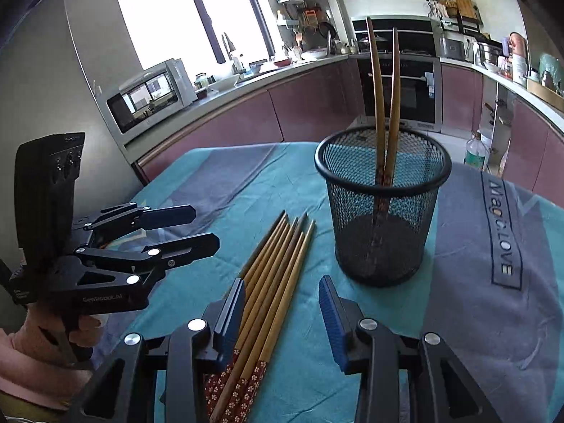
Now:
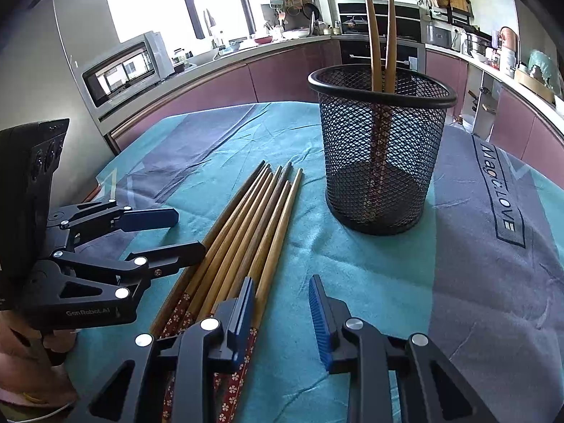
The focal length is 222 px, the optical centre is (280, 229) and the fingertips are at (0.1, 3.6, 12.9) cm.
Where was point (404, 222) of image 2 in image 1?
[403, 273]
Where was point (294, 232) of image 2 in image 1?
[304, 283]
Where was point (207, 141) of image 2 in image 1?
[232, 182]
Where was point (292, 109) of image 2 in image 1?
[308, 153]
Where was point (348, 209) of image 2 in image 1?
[352, 263]
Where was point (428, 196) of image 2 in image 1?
[427, 246]
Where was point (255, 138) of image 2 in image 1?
[274, 183]
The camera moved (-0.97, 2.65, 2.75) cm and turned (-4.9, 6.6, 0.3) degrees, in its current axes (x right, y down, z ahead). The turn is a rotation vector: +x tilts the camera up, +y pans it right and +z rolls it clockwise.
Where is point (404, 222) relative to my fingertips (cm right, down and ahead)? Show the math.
In image 1: (403, 273)
Lens distortion: significant, but it mostly cancels in the depth
With the camera's turn undone = (403, 273) rotated by (4.9, -6.6, -0.3) degrees = (370, 251)
Parallax in x = 370 - 404 = -34 px
Pixels from centre = 370 - 280 = 90 px
Depth = (focal length · move right - pixels from centre · move ahead) / parallax = (222 · (-0.97) - 90 · 2.75) / (-34) = (-215.34 - 247.5) / (-34) = -462.84 / (-34) = 13.6 cm
Right of the camera ≈ 8.6 cm
Down from the camera ≈ -0.5 cm
From the fingertips = (right, down, depth) - fingertips = (8.6, -0.5, 13.6) - (0.1, 3.6, 12.9) = (8.5, -4.1, 0.7) cm
If I closed now, would that point be between the fingertips? no
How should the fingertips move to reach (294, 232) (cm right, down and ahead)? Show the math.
In image 1: (304, 283)
Lens distortion: small
With the camera's turn undone = (304, 283) rotated by (4.9, -6.6, -0.3) degrees = (278, 263)
Parallax in y = 263 - 232 = 31 px
Pixels from centre = 263 - 229 = 34 px
Depth = (focal length · move down - pixels from centre · move ahead) / parallax = (222 · 2.65 - 34 · 2.75) / 31 = (588.3 - 93.5) / 31 = 494.8 / 31 = 16.0 cm
Right of the camera = (x - centre x) · depth / focal length = (294 - 280) · 16.0 / 222 = 1.0 cm
Down from the camera = (y - centre y) · depth / focal length = (232 - 229) · 16.0 / 222 = 0.2 cm
From the fingertips = (right, down, depth) - fingertips = (1.0, 0.2, 16.0) - (0.1, 3.6, 12.9) = (0.9, -3.4, 3.1) cm
If I closed now, would that point be between the fingertips? no
